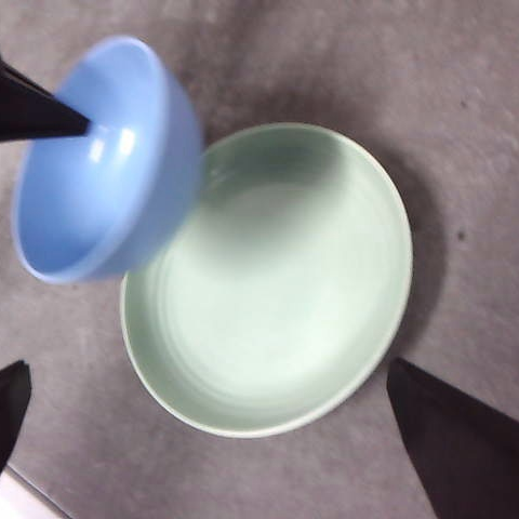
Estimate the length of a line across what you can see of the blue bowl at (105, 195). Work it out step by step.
True span: about 13.0 cm
Opposite edges: (59, 283), (164, 67)
Apparent span = sqrt((164 - 59)^2 + (283 - 67)^2) = 240 px
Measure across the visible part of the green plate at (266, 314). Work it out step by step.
True span: about 19.2 cm
Opposite edges: (186, 421), (363, 148)
Apparent span = sqrt((363 - 186)^2 + (421 - 148)^2) = 325 px
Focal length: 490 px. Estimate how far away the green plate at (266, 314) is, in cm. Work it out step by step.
Distance from the camera = focal length * true span / apparent span = 490 * 19.2 / 325 = 28.9 cm
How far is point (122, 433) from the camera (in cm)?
34.8
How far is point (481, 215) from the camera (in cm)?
26.2
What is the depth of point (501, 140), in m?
0.268
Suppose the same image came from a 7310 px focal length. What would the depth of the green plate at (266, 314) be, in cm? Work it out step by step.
Distance from the camera = focal length * true span / apparent span = 7310 * 19.2 / 325 = 431.9 cm
